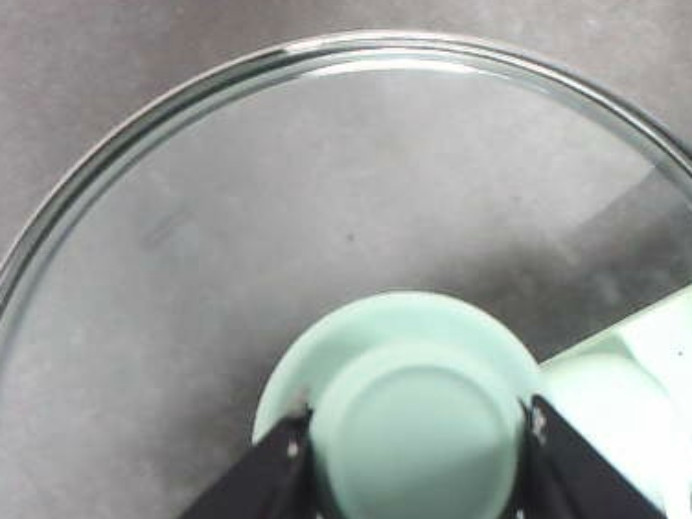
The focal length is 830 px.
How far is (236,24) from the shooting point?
1.282ft

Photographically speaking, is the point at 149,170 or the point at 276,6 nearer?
the point at 149,170

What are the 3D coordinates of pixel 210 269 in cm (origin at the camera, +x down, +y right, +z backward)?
(0.4, -5.8, -36.8)

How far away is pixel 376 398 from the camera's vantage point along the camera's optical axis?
0.111 meters

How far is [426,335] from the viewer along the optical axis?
0.120 meters

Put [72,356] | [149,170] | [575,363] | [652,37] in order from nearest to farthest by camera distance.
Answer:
[149,170] → [575,363] → [72,356] → [652,37]

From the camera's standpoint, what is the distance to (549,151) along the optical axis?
0.377m

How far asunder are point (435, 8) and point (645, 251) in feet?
0.493

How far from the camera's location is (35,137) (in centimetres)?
38.0

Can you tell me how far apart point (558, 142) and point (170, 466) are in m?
0.220

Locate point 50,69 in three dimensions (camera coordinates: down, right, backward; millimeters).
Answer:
(-86, -132, -386)

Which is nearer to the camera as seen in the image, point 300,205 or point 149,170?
point 149,170

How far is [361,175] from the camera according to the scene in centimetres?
37.6

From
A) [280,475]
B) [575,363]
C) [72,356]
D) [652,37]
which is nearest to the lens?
[280,475]

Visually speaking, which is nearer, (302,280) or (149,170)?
(149,170)

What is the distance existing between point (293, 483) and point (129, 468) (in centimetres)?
27.1

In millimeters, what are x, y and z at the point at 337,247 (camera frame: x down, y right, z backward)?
(-5, -4, -371)

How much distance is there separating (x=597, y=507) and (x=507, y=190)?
296mm

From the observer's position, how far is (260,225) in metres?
0.373

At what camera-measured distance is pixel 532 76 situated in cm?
16.1

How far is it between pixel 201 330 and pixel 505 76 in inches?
9.12

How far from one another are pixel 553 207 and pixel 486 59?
222 mm

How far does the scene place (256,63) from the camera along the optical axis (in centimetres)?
16.0
